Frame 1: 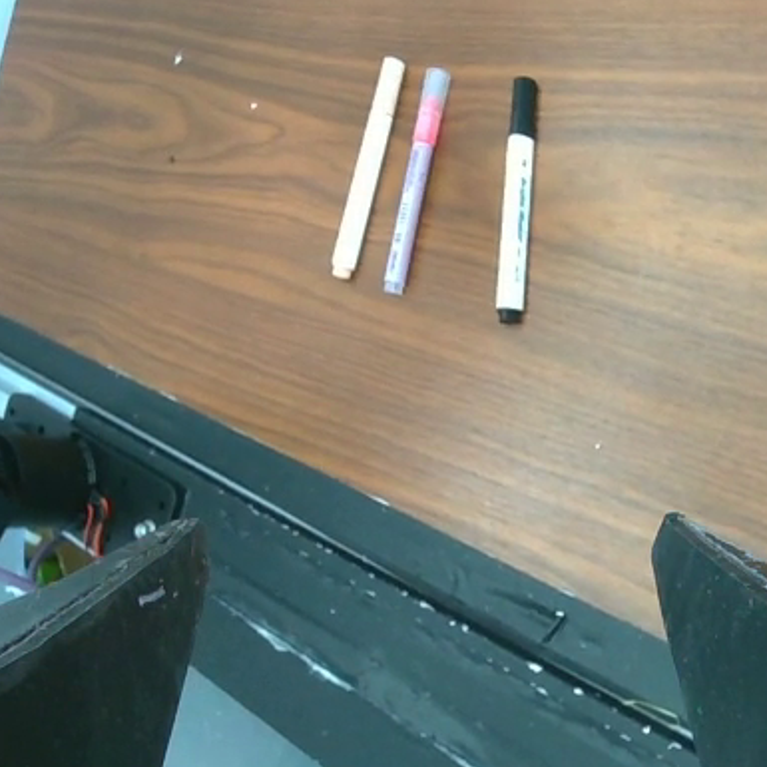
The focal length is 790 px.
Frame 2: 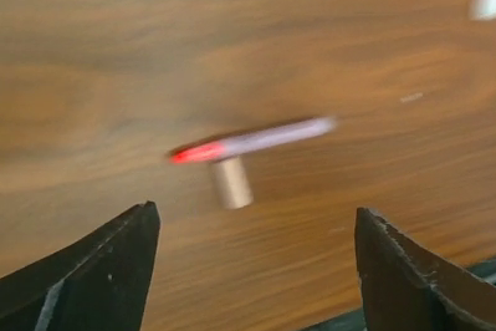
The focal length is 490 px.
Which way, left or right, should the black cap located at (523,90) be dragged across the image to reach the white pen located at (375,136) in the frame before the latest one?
left
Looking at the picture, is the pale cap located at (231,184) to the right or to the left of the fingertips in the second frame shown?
left
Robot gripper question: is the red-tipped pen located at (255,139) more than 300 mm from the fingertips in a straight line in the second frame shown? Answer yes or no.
no
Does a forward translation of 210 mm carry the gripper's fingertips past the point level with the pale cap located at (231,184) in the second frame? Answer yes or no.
yes
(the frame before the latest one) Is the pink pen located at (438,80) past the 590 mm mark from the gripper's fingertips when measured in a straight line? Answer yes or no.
no
